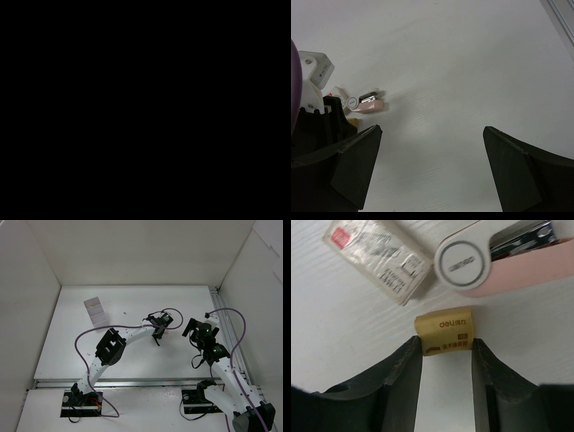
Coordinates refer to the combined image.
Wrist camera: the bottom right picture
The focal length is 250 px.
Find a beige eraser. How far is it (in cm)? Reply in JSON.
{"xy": [446, 331], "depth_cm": 14.0}
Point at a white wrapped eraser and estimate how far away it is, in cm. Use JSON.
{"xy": [378, 250], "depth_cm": 12.7}
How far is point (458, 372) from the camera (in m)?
0.162
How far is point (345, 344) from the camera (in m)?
0.167
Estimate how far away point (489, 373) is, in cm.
8.9
